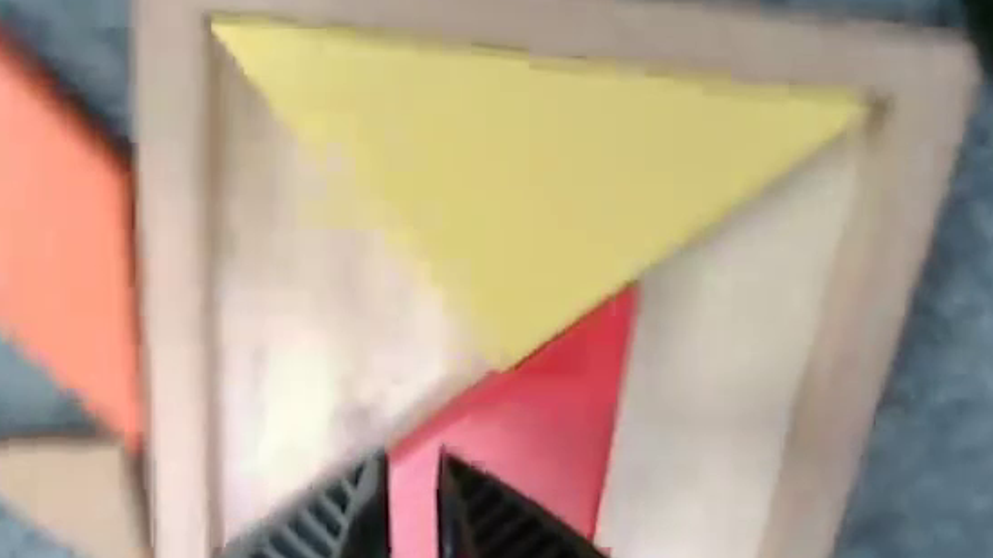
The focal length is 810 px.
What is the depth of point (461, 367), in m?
0.14
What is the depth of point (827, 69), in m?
0.12
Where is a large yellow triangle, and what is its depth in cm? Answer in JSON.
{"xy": [526, 174], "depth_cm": 12.4}
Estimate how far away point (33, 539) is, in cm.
16.1
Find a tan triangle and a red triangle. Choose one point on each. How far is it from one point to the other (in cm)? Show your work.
Tan triangle: pixel (65, 493), depth ≈ 14.7 cm
Red triangle: pixel (526, 457), depth ≈ 14.3 cm
Difference in the image plane ≈ 8.3 cm
Depth difference = 14.7 − 14.3 = 0.4 cm
Distance = √(difference in the image plane² + depth difference²) = √(8.3² + 0.4²) = 8.3 cm
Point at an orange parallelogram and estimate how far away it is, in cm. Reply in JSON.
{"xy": [47, 228], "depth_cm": 13.0}
